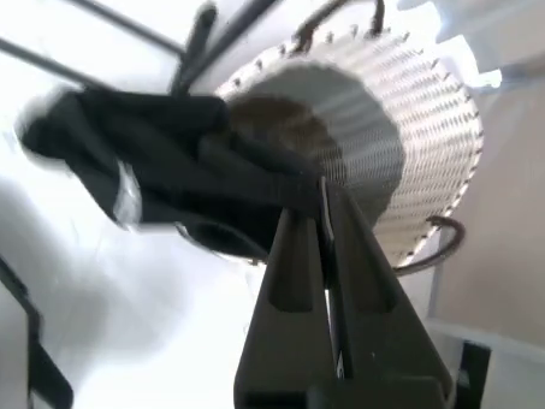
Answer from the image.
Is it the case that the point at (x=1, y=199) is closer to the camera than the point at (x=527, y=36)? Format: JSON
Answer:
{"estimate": true}
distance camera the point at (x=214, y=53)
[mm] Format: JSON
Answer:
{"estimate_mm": 615}
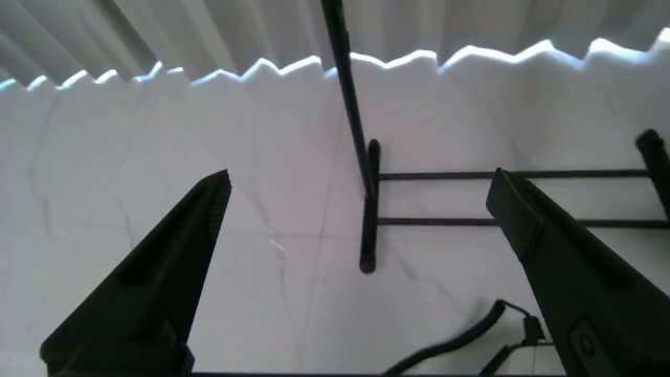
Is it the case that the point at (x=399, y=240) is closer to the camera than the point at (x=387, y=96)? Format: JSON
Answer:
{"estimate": true}
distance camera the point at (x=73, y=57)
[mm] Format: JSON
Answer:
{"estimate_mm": 1395}
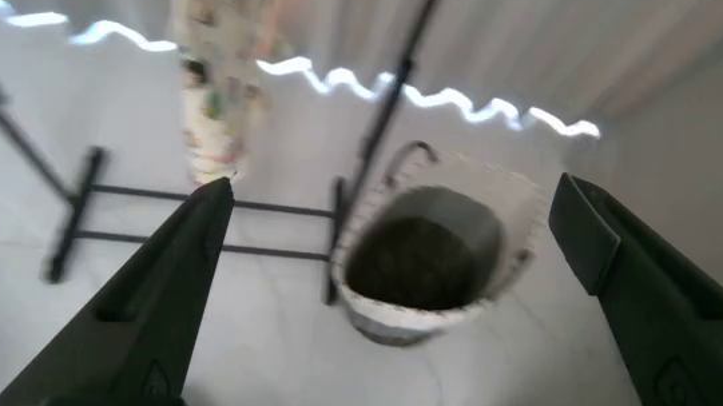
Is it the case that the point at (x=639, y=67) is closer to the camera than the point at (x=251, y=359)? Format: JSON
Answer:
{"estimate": false}
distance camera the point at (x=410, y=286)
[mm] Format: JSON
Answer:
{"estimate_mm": 1284}
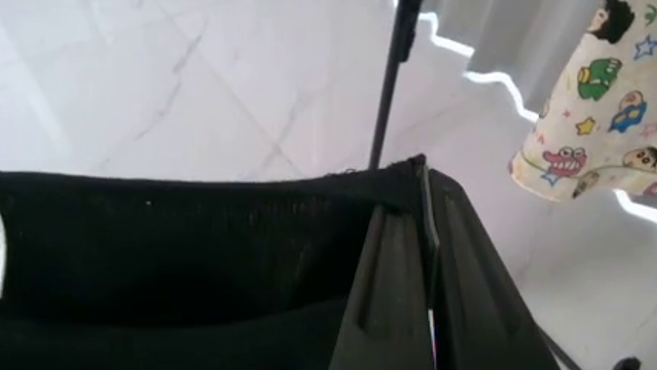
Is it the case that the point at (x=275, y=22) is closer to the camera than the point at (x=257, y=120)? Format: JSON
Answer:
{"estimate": false}
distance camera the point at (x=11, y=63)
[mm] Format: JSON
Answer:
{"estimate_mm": 1488}
